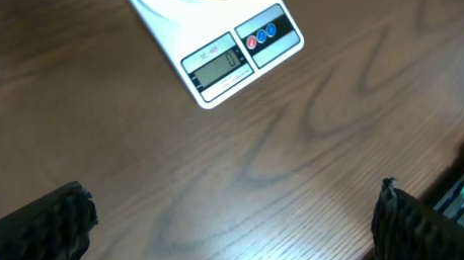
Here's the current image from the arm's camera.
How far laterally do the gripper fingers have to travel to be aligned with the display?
Left 0.019 m
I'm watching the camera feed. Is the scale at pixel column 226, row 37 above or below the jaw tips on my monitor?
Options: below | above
above
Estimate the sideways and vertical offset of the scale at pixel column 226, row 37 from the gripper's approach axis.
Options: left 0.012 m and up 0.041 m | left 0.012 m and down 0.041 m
left 0.012 m and down 0.041 m
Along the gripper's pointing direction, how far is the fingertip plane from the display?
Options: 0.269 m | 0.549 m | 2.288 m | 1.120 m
0.269 m
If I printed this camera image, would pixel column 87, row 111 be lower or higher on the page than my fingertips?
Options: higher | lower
higher
